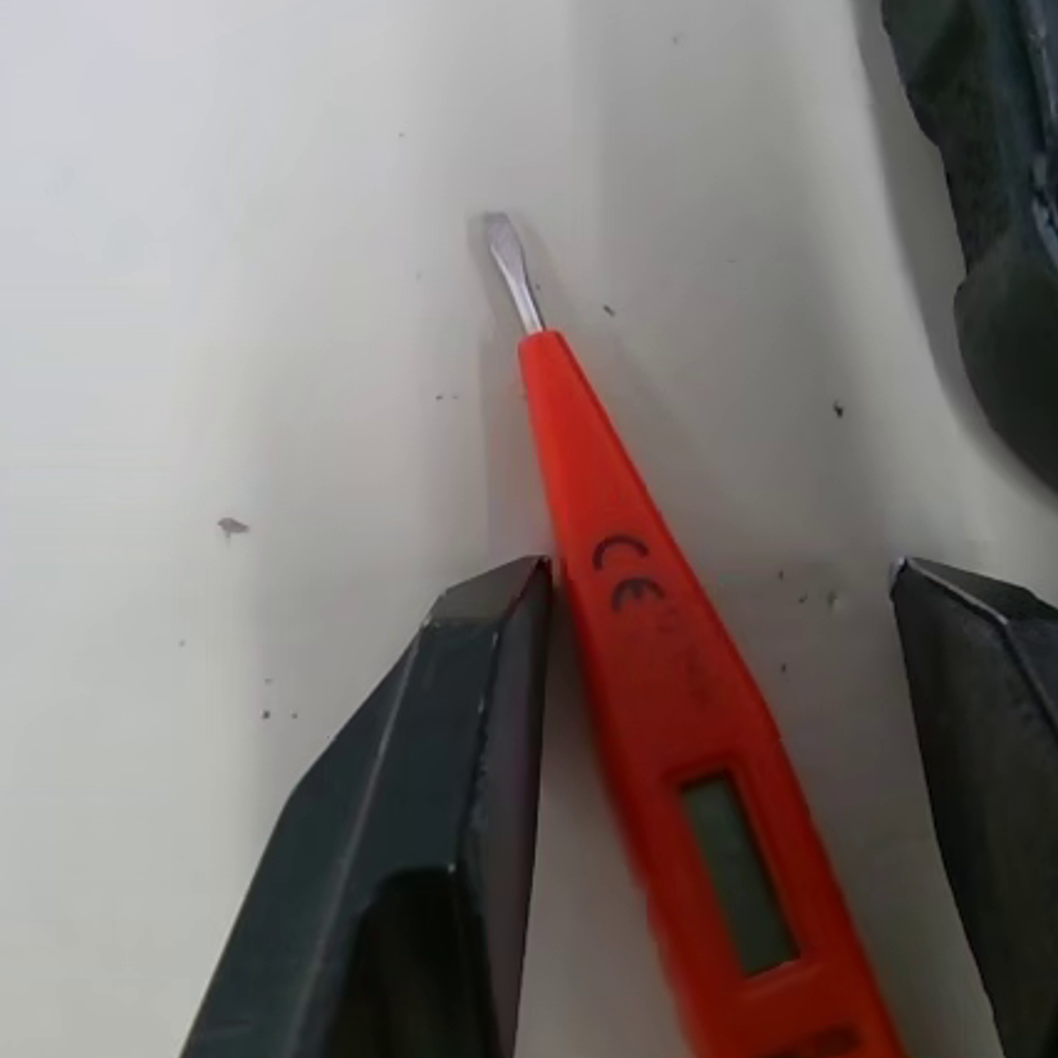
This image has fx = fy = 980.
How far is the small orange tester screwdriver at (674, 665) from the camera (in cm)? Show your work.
Physical span ≈ 1.5 cm
Edges: (587, 700), (735, 641)
Apparent span = √((735 - 587)² + (700 - 641)²) = 159 px
Distance from the camera = focal length · physical span / apparent span = 980 · 1.5 / 159 = 9.2 cm
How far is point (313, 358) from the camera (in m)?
0.106
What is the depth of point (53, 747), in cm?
9.4
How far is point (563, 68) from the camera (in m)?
0.117
